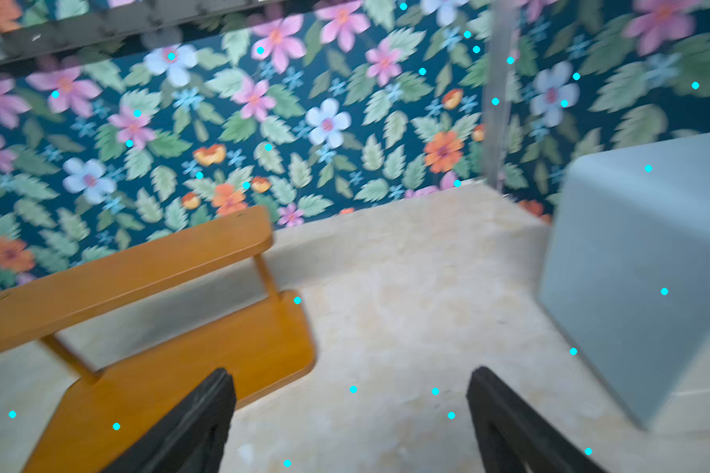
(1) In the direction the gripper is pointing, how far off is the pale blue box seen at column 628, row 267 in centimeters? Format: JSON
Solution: {"estimate_cm": 10.7}
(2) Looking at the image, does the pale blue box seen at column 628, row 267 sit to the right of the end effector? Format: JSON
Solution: {"estimate": true}
